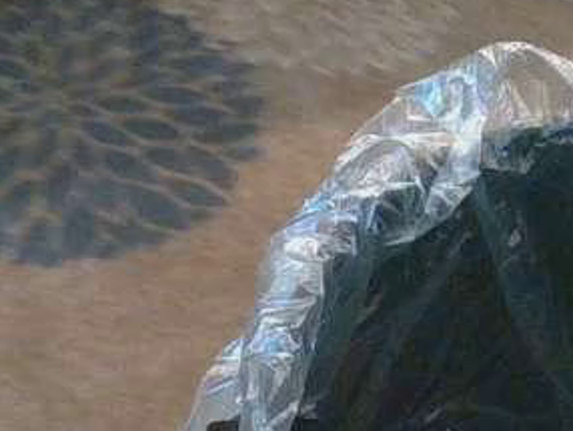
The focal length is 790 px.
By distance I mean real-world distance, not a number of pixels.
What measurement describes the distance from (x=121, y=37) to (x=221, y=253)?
0.942 feet

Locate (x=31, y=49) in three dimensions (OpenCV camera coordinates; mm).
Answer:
(-246, -160, 748)

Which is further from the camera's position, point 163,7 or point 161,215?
point 163,7

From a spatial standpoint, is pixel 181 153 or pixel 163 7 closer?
pixel 181 153

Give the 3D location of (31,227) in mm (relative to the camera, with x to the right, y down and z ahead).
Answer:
(-200, 9, 604)

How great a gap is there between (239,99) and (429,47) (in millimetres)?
229

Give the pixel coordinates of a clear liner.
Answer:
(487, 119)

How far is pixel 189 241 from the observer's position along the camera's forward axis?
0.620 m

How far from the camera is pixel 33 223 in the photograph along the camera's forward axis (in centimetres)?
60.7

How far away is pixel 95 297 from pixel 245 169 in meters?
0.184

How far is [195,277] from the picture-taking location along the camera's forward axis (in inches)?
23.53

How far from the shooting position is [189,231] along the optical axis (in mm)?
626

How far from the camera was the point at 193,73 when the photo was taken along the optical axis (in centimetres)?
76.1

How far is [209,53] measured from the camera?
785 millimetres

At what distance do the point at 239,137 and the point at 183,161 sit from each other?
6.0 centimetres

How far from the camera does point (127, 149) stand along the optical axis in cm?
67.8

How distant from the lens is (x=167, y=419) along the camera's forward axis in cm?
51.4

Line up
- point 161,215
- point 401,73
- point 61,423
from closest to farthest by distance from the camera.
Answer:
point 61,423
point 161,215
point 401,73
